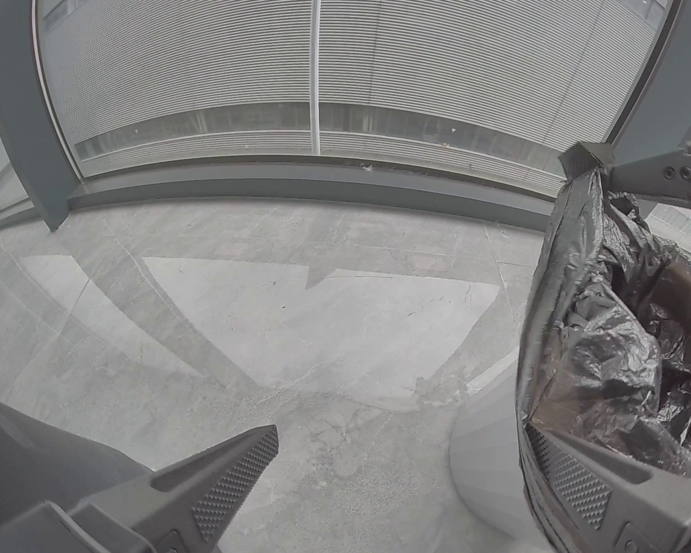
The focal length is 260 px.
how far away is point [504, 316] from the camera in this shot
337 millimetres
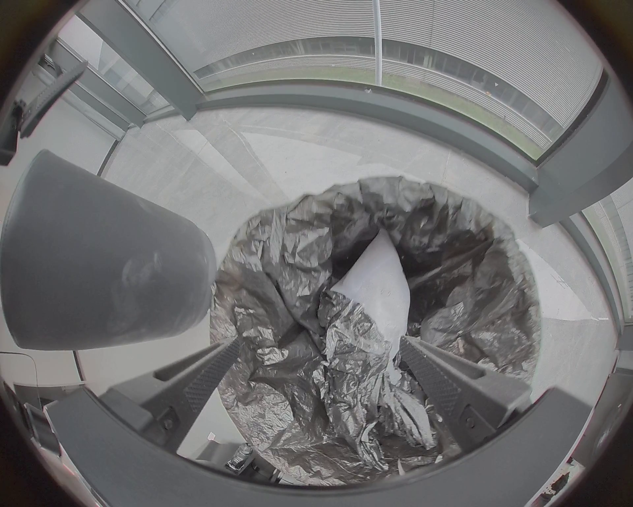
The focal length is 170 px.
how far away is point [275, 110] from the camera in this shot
438 millimetres
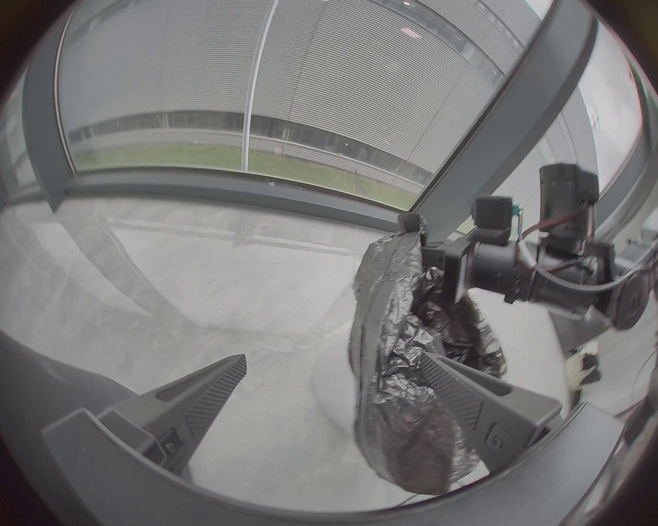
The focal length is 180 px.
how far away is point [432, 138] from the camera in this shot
419 millimetres
